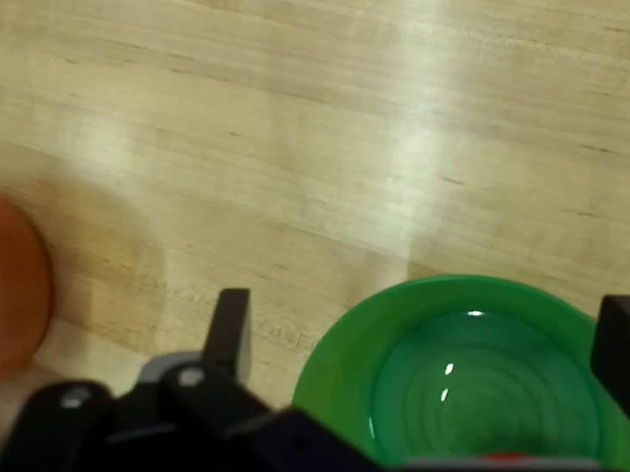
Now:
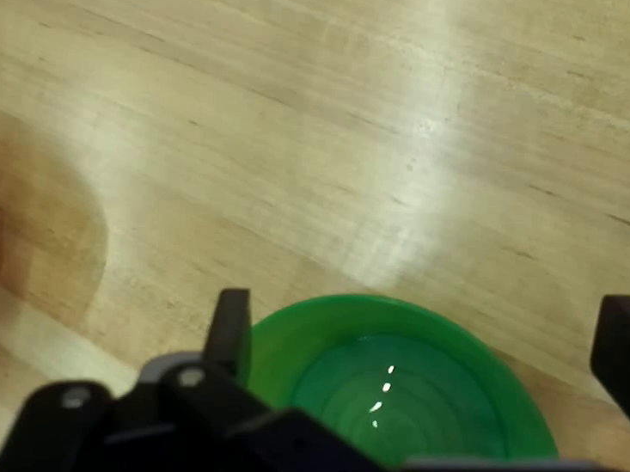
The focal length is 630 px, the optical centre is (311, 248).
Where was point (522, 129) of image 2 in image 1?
[565, 91]
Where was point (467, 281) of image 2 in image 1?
[533, 248]
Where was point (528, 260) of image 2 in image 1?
[590, 218]
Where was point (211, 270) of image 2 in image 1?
[272, 275]
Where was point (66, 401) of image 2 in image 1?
on the gripper
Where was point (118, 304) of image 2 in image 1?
[184, 322]
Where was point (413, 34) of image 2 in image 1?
[442, 15]
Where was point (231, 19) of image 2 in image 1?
[257, 27]
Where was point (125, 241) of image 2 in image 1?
[182, 259]
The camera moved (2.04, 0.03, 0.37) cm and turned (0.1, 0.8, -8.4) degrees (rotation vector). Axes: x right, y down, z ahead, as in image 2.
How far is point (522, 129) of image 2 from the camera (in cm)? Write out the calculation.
In image 1: (565, 91)
Lens distortion: small
With the camera's turn undone = (565, 91) rotated by (-0.1, -0.8, 8.4) degrees = (575, 131)
Shift in x = 575 - 522 = 53 px
Pixels from centre = 575 - 311 = 264 px
Depth = (focal length × move right - pixels from centre × move ahead) / shift = (630 × 2.04 - 264 × 0.37) / 53 = (1285.2 - 97.68) / 53 = 1187.52 / 53 = 22.4 cm
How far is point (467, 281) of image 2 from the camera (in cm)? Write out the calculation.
In image 1: (533, 248)
Lens distortion: small
With the camera's turn undone = (533, 248) rotated by (-0.1, -0.8, 8.4) degrees = (521, 281)
Shift in x = 521 - 467 = 54 px
Pixels from centre = 521 - 311 = 210 px
Depth = (focal length × move right - pixels from centre × move ahead) / shift = (630 × 2.04 - 210 × 0.37) / 54 = (1285.2 - 77.7) / 54 = 1207.5 / 54 = 22.4 cm
